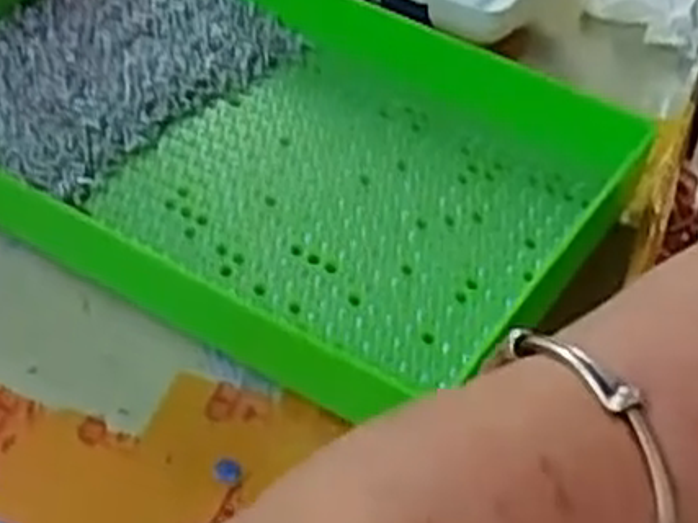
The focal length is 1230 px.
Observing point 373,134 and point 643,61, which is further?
point 643,61

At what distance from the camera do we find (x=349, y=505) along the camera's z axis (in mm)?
238

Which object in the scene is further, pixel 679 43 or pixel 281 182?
pixel 679 43

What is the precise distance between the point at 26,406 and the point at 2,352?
0.075ft

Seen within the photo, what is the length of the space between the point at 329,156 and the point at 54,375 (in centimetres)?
12.9

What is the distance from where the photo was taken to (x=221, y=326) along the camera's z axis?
0.378 m

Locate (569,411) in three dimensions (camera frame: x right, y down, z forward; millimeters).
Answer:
(48, 33, 269)

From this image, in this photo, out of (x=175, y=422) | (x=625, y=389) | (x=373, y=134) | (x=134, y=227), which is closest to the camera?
(x=625, y=389)

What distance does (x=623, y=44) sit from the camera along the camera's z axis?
515mm

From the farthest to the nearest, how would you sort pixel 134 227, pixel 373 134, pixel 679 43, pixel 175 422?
pixel 679 43 > pixel 373 134 > pixel 134 227 > pixel 175 422

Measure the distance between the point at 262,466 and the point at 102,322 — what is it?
79 mm

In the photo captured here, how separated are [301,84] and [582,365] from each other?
0.226 meters

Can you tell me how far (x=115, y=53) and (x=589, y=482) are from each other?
0.897 ft

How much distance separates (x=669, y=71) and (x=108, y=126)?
0.736 feet

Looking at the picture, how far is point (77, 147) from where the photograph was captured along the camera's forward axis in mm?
430

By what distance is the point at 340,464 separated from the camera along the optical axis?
25.1cm

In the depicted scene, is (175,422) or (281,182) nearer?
(175,422)

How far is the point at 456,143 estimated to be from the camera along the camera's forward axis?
17.89 inches

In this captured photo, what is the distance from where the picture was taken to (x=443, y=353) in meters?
0.386

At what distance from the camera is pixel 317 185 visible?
1.428ft

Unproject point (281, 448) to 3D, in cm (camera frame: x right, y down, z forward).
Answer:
(-2.0, 5.7, 37.1)

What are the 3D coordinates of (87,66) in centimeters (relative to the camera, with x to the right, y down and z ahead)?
(-9.6, -7.2, 45.1)

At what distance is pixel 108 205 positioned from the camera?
0.421 metres
